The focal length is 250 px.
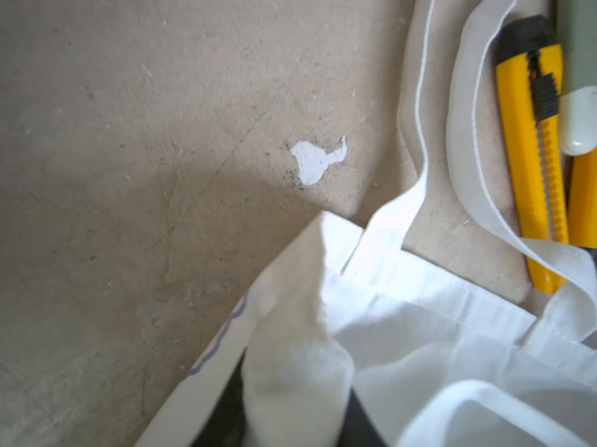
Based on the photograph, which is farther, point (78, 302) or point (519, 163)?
point (519, 163)

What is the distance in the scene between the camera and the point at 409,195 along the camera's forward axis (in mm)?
137

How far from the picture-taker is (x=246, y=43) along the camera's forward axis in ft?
0.39

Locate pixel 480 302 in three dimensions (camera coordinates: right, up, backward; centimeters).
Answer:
(10.9, -4.5, -15.5)

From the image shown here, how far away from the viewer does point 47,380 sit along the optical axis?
10.8cm

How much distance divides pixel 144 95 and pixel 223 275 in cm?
8.5

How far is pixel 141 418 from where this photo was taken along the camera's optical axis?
0.12 m

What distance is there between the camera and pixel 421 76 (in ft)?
0.46

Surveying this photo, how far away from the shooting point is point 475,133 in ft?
0.48

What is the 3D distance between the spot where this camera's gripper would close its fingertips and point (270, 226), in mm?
58

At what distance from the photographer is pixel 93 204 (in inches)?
4.21

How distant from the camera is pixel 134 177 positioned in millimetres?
110

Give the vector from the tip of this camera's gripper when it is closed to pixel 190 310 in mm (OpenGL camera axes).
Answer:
(-50, 9, -25)

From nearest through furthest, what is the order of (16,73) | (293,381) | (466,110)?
(293,381) < (16,73) < (466,110)

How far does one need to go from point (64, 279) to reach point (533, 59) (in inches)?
10.12

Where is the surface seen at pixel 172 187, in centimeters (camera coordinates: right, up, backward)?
(-5.9, 1.6, -11.4)

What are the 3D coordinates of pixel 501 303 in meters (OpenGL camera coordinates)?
(0.125, -0.046, -0.159)

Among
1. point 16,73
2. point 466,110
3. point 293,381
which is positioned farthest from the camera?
point 466,110

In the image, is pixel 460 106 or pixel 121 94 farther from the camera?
pixel 460 106

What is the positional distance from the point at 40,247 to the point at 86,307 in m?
0.03

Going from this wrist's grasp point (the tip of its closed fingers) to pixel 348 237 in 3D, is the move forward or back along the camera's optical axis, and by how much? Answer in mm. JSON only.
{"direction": "forward", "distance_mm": 33}

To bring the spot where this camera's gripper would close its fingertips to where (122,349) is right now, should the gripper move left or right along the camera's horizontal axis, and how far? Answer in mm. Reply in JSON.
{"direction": "left", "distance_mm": 79}

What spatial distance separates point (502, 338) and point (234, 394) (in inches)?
6.76

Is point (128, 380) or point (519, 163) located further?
point (519, 163)

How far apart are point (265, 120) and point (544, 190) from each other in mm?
168

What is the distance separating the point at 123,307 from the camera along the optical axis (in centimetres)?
11.3

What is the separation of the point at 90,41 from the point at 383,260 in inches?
6.48
